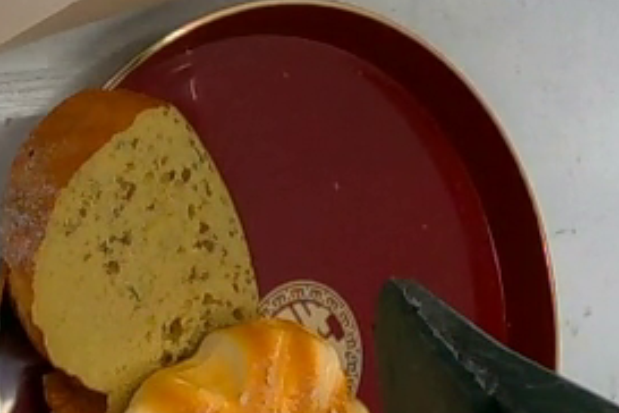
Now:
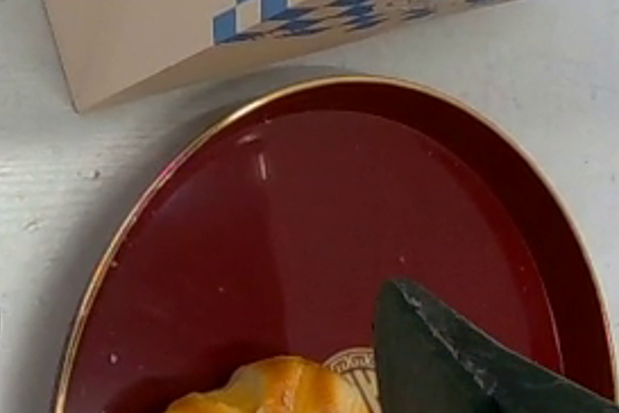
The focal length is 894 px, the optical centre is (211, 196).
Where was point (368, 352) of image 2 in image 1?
[308, 289]
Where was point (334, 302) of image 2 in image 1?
[270, 236]
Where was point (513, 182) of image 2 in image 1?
[446, 99]
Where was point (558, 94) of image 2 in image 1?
[488, 4]
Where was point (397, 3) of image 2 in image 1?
out of view
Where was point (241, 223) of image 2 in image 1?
hidden
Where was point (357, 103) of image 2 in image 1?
[282, 26]
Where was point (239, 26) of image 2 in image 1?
out of view
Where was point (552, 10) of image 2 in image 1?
out of view
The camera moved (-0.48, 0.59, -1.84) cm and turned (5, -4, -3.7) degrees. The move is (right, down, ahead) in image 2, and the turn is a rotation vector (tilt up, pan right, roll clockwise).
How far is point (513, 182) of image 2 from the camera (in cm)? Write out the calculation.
Match in image 1: (446, 99)
Lens distortion: small
With the camera's turn undone = (446, 99) rotated by (-5, 4, 3.7) degrees = (516, 194)
Shift in y = 194 - 182 = 12 px
Pixels from centre = 194 - 196 = -2 px
Depth = (focal length · move down - pixels from centre · move ahead) / shift = (894 · 0.59 - (-2) · (-1.84)) / 12 = (527.46 - 3.68) / 12 = 523.78 / 12 = 43.6 cm
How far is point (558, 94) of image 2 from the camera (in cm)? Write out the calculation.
Match in image 1: (488, 4)
Lens distortion: small
With the camera's turn undone = (488, 4) rotated by (-5, 4, 3.7) degrees = (563, 101)
Shift in y = 101 - 94 = 7 px, too small to triangulate
Estimated depth ≈ 48.4 cm
